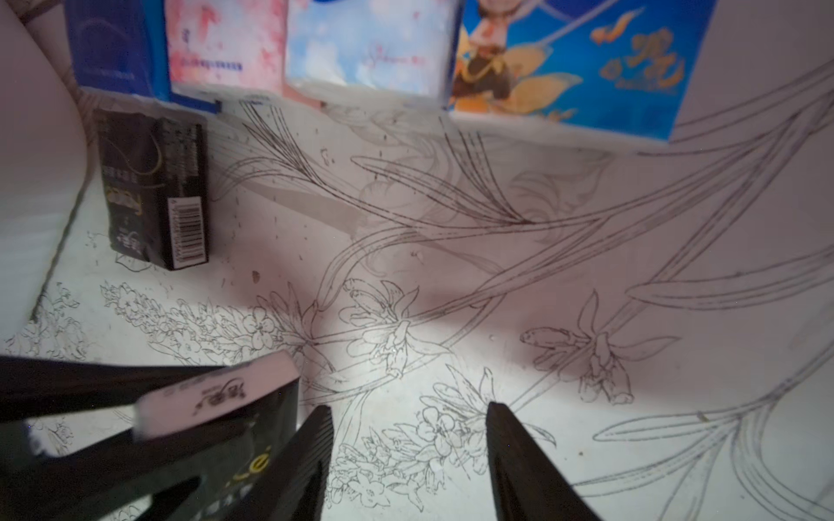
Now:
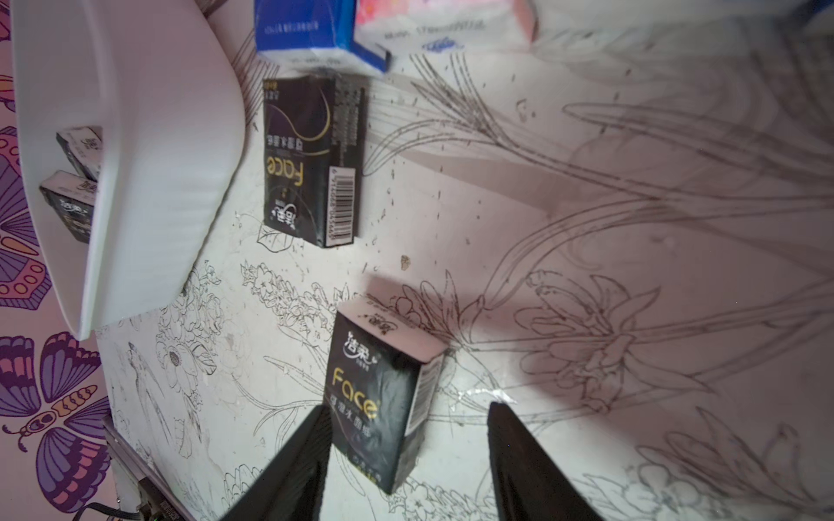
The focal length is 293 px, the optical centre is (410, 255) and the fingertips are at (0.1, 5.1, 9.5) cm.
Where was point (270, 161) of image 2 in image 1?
[109, 191]
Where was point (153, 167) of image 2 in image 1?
out of view
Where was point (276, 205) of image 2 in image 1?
[120, 231]
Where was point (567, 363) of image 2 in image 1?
[375, 345]
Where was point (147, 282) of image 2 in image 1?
out of view
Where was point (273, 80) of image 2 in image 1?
[103, 112]
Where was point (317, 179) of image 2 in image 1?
[154, 211]
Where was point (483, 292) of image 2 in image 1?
[316, 298]
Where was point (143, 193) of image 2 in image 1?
out of view
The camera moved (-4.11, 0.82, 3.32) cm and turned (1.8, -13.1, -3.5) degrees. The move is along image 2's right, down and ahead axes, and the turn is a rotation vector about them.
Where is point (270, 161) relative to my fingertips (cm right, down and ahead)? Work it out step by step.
In image 1: (109, 191)
Lens distortion: small
Without the rotation = (109, 191) rotated by (-1.8, 13.1, 3.5) degrees = (227, 197)
Shift in x = 227 - 270 = -43 px
Pixels from centre = 227 - 410 = -183 px
Depth = (focal length · move right - pixels from centre · move ahead) / shift = (293 · (-4.11) - (-183) · 3.32) / (-43) = (-1204.23 - (-607.56)) / (-43) = -596.67 / (-43) = 13.9 cm
Right of the camera ≈ -6.6 cm
Down from the camera ≈ -4.1 cm
From the fingertips = (right, down, depth) - fingertips = (-6.6, -4.1, 13.9) - (0.1, 5.1, 9.5) = (-6.7, -9.2, 4.4) cm
Between the fingers? no
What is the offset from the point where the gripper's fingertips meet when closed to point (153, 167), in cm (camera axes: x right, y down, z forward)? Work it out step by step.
In image 1: out of view, so can't triangulate
Depth by eye ≈ 14.2 cm
Right of the camera ≈ -12.5 cm
Down from the camera ≈ -4.0 cm
From the fingertips = (right, down, depth) - fingertips = (-12.5, -4.0, 14.2) - (0.1, 5.1, 9.5) = (-12.6, -9.1, 4.7) cm
Between the fingers? no
